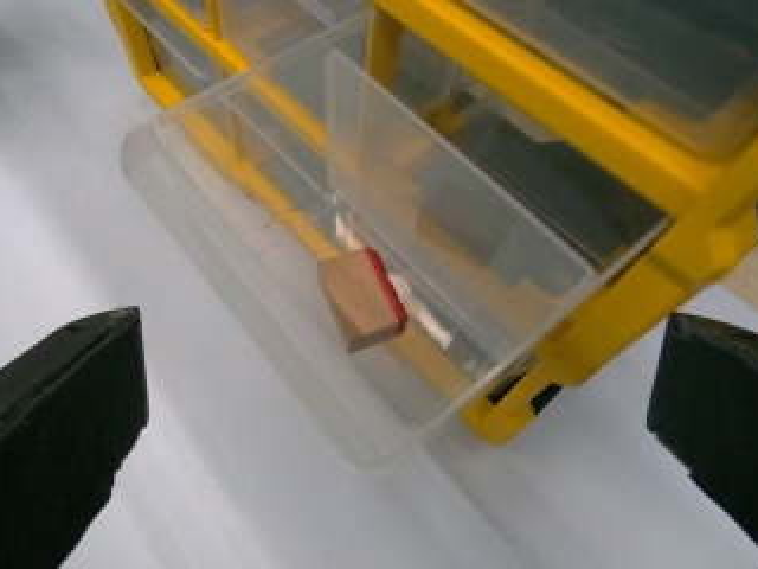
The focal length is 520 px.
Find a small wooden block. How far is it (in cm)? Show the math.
Pixel: (358, 290)
Opposite edges: (345, 255), (380, 340)
Size in pixels = sqrt((380 - 345)^2 + (340 - 255)^2) = 92 px
Physical size ≈ 3.6 cm
Depth = focal length * physical size / size in pixels = 520 * 3.6 / 92 = 20.3 cm
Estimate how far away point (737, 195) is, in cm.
11.7
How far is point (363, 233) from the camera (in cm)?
21.9
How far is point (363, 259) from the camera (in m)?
0.203
